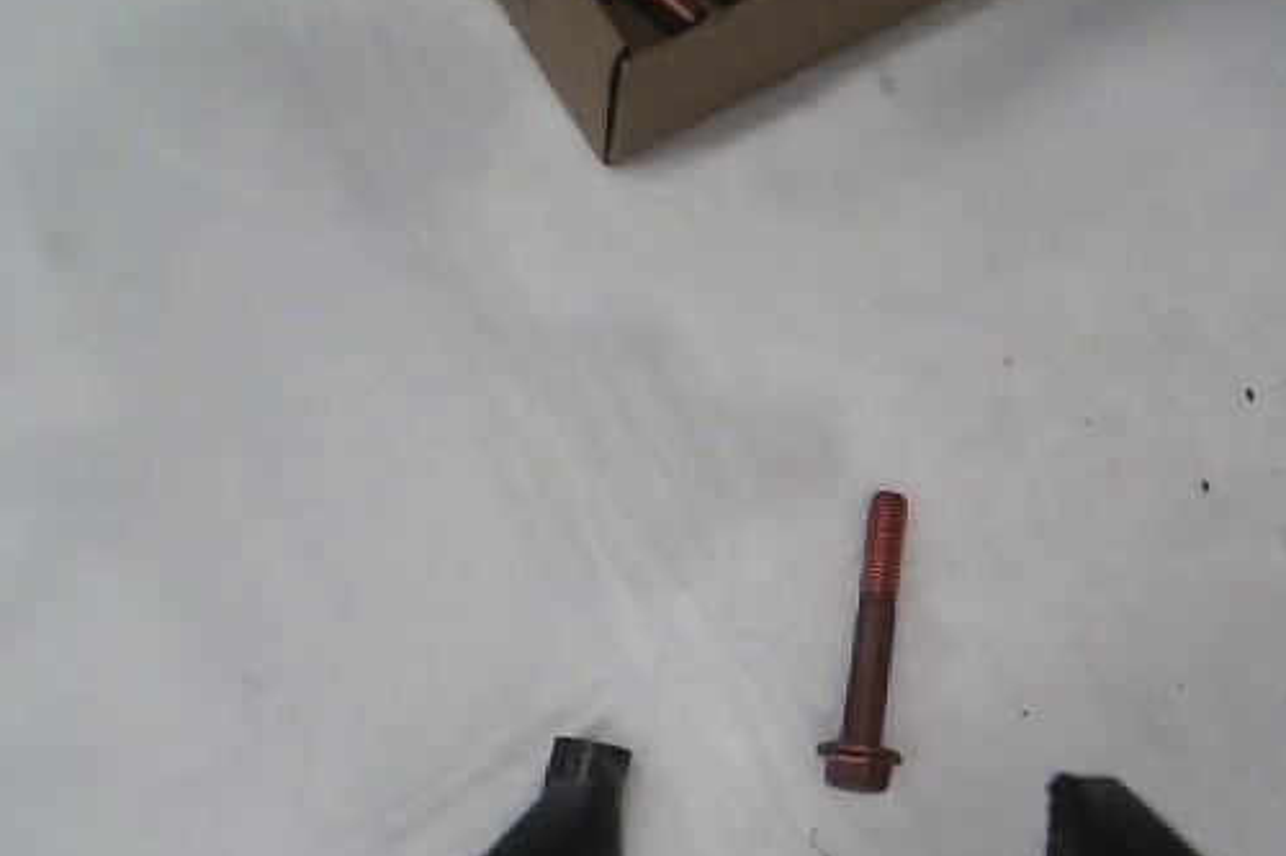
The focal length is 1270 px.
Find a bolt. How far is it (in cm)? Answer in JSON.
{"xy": [860, 762], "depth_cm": 29.5}
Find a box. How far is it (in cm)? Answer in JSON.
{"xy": [639, 86], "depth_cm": 29.2}
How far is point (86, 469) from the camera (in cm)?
28.7
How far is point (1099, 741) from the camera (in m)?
0.33
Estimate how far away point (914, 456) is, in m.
0.33
